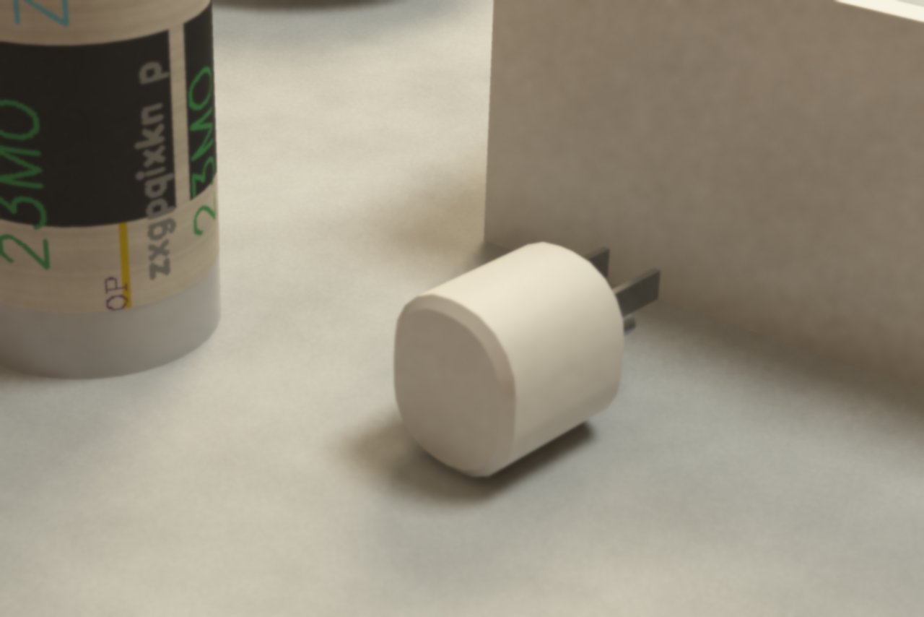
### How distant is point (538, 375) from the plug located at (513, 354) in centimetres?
0.7 centimeters.

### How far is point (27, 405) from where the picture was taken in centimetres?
37.8 centimeters.

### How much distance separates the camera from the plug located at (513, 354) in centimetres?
34.4 centimeters.

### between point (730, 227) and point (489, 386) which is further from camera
Point (730, 227).

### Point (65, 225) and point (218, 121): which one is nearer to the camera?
Point (65, 225).

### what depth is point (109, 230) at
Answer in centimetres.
37.3 centimeters.

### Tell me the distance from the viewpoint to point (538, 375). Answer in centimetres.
34.8 centimeters.

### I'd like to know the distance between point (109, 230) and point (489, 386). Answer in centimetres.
8.2 centimeters.

